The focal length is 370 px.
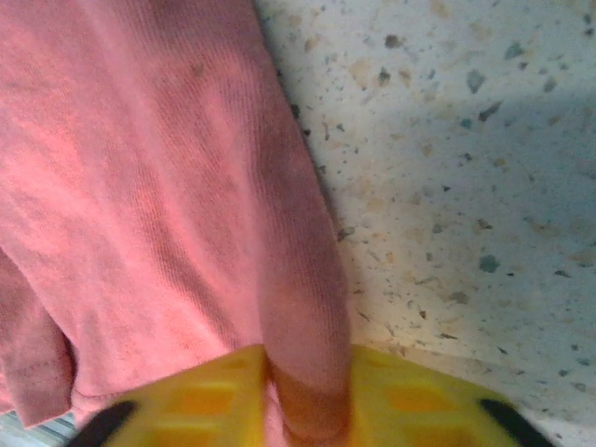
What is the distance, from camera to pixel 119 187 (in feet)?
0.292

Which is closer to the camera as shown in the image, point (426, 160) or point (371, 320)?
point (426, 160)

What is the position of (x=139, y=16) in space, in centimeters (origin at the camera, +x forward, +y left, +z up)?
(6.2, 2.8, 3.6)

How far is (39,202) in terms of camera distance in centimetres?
10.4

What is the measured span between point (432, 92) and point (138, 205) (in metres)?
0.070

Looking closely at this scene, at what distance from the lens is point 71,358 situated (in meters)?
0.141

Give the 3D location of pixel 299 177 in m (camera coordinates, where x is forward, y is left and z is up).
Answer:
(0.069, 0.000, 0.009)

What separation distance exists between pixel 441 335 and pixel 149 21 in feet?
0.279

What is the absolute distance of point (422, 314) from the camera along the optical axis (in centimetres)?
8.1

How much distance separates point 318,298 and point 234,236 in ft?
0.078

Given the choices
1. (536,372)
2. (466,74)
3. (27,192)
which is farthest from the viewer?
(27,192)

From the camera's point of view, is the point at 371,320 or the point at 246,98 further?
the point at 371,320

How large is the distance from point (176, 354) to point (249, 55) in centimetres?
8.7

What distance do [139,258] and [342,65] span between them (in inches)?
2.70

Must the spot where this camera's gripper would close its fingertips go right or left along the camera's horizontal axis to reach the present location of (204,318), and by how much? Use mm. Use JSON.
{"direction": "left", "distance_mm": 26}

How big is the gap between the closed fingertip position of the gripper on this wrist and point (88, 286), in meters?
0.073

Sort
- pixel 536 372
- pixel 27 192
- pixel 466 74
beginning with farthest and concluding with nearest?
1. pixel 27 192
2. pixel 536 372
3. pixel 466 74

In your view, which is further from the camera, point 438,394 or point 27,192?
point 27,192

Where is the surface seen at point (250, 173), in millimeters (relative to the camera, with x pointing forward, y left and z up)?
(68, 9, 10)

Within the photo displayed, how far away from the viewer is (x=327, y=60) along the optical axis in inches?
2.46

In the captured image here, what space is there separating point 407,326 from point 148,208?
6.7 cm

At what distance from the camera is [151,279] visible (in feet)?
0.316

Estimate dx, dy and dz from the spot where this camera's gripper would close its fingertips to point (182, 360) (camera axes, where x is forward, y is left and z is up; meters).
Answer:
(0.016, 0.036, -0.006)

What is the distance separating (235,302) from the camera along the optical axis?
91 mm

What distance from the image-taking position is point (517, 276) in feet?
0.220

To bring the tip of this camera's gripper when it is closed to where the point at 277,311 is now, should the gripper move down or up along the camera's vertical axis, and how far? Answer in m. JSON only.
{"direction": "up", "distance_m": 0.017}

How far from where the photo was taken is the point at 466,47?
5.4 centimetres
